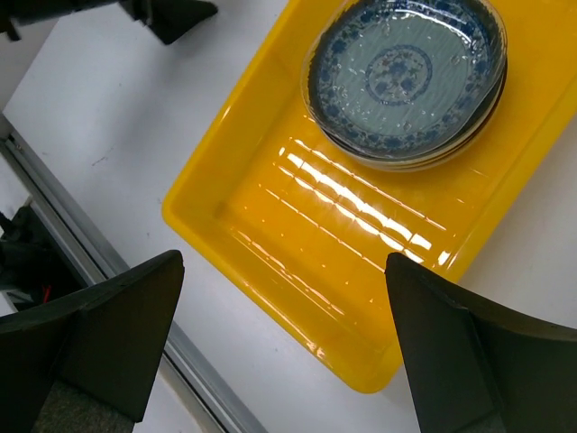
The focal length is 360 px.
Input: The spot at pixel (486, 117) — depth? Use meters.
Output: 0.260
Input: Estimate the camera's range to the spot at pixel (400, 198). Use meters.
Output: 0.307
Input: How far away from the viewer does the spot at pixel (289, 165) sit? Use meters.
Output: 0.354
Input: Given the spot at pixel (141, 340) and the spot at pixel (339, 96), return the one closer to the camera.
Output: spot at pixel (141, 340)
